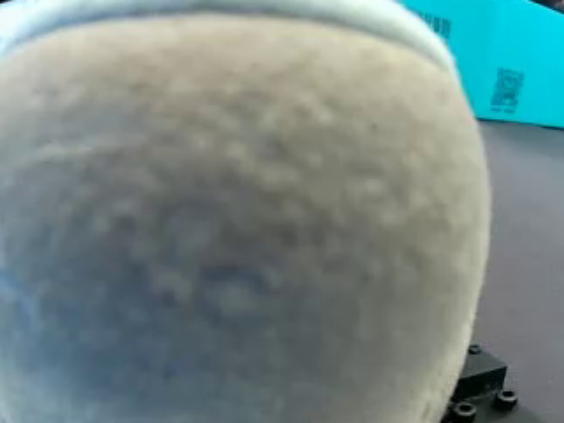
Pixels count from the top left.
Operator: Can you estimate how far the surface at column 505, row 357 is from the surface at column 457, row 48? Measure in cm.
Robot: ~35.2 cm
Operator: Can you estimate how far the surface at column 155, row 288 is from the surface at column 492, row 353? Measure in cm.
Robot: ~14.9 cm
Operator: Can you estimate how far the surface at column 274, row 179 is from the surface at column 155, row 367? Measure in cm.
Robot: ~2.4 cm
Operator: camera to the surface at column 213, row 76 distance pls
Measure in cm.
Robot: ~3.7 cm
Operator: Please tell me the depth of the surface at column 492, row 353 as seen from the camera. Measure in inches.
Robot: ~5.1 in
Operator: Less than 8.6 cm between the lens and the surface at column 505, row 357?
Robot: Nope
